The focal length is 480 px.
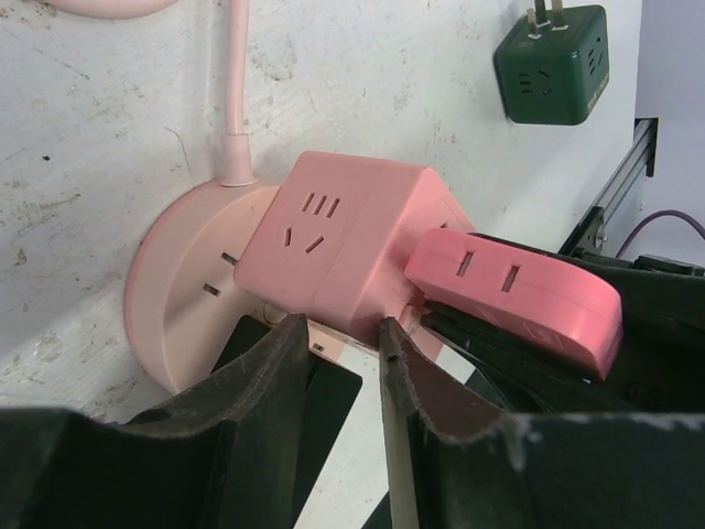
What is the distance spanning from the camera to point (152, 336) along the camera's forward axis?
0.173 m

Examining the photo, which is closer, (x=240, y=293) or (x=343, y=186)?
(x=343, y=186)

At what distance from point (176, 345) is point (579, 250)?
47.9cm

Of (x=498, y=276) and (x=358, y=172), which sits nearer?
(x=498, y=276)

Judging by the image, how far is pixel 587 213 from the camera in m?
0.558

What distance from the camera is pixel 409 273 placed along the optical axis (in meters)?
0.134

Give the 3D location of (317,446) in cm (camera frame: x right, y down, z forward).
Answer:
(-1.2, 6.4, 16.6)

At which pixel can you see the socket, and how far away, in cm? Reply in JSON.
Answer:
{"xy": [333, 255], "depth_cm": 15.0}

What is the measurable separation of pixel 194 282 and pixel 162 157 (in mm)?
48

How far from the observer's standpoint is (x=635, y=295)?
0.128 m

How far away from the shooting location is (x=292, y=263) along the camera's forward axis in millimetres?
156

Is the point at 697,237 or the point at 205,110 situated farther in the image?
the point at 697,237

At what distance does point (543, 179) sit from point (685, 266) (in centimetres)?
16.5

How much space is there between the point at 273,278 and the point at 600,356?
0.322 feet

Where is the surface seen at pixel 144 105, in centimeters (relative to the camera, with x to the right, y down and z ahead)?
(-7.3, -5.6, 16.7)

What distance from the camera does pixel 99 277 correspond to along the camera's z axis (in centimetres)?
16.9

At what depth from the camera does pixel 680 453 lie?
0.032 metres

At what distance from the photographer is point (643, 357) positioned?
0.492ft
